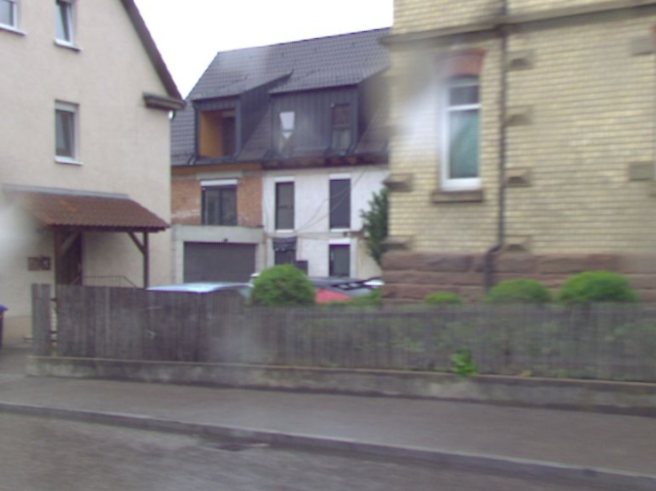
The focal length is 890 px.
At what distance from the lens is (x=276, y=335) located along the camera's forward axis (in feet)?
38.7

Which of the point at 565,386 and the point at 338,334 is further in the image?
the point at 338,334

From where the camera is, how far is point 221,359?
12.4 metres

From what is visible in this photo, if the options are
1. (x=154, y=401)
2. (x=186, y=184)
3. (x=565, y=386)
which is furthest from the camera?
(x=186, y=184)

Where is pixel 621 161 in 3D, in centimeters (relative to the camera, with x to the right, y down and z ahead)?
(356, -98, 1083)

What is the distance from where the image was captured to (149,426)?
401 inches

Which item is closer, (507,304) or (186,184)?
(507,304)

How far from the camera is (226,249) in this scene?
1390 inches

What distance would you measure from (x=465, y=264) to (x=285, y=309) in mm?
2485

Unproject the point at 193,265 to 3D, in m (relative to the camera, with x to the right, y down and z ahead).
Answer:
(-5.08, 0.77, 33.64)

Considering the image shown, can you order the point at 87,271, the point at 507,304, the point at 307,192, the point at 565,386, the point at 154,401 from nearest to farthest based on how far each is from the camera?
the point at 565,386 → the point at 507,304 → the point at 154,401 → the point at 87,271 → the point at 307,192

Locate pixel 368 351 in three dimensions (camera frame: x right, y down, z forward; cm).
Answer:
(51, 128, 1086)

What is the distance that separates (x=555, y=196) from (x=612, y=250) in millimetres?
973

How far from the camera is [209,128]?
39496 millimetres

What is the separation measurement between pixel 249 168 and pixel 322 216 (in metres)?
4.14

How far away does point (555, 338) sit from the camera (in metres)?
9.55

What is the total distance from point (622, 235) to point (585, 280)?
1605 mm

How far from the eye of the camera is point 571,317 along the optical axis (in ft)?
29.8

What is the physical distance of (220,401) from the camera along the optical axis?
11186 millimetres

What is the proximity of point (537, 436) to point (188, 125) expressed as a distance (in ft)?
112

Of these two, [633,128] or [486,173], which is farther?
[486,173]

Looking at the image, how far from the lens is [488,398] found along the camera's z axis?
9.60 meters

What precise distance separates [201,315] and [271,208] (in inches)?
959
